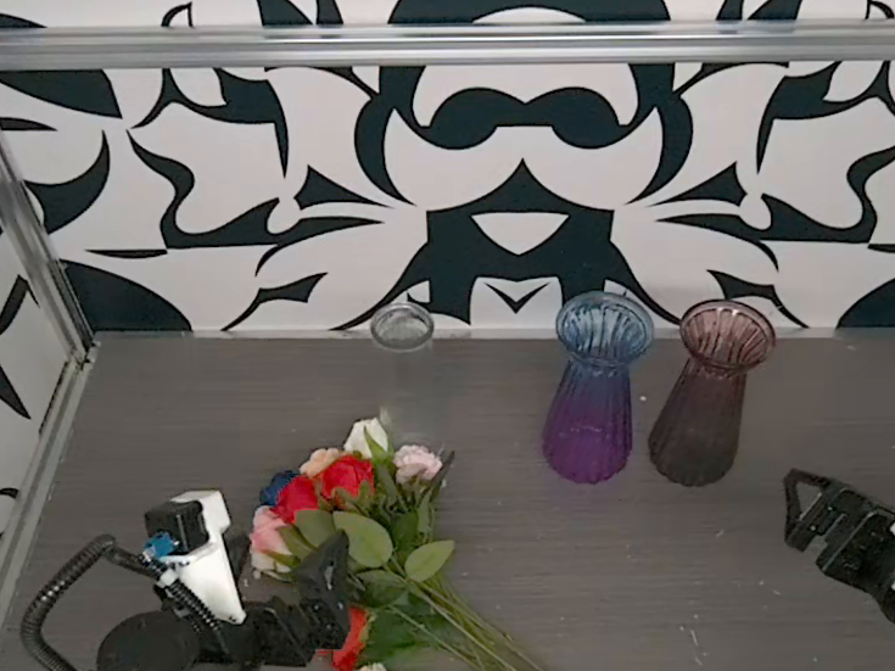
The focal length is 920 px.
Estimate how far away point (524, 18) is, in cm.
95.9
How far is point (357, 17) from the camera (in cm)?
96.2
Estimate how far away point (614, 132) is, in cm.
106.2
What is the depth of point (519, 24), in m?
0.966
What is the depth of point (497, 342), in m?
1.262
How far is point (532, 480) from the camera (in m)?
1.096
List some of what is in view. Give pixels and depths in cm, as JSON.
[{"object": "smoky pink glass vase", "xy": [721, 339], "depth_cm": 99.8}]
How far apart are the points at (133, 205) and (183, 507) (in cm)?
64.1
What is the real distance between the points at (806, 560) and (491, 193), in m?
0.608
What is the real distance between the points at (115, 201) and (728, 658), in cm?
88.6
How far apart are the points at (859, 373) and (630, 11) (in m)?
0.580
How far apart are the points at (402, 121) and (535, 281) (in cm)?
28.3
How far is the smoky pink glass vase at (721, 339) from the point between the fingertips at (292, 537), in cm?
52.1
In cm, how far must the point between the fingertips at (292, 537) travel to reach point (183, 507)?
12.9
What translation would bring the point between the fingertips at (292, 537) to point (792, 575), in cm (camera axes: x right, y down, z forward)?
39.6, 2.9, -0.6
